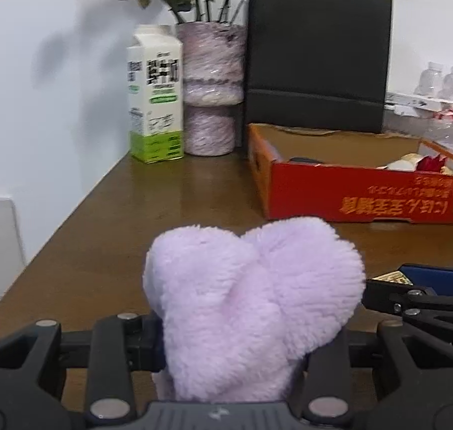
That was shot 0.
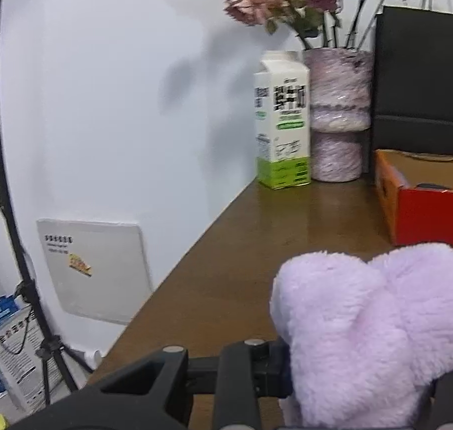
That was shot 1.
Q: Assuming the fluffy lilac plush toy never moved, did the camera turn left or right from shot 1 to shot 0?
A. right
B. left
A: A. right
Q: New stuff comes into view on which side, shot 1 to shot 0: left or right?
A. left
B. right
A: B. right
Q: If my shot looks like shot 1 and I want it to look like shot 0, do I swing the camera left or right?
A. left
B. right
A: B. right
